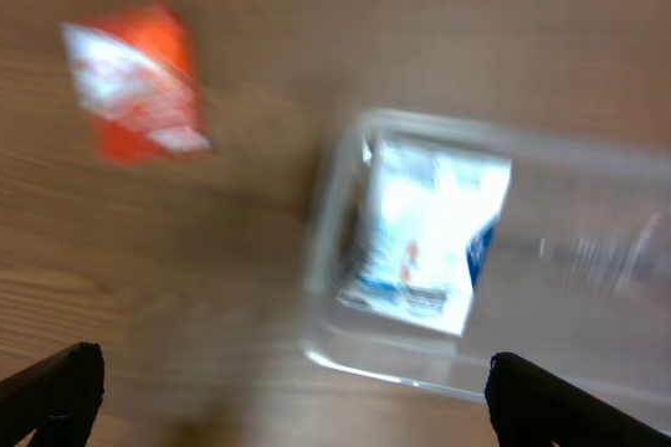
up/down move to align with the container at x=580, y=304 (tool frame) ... down by 10.9 centimeters
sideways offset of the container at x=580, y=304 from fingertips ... right by 21.1 centimeters
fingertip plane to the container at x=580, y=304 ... 16.7 centimeters
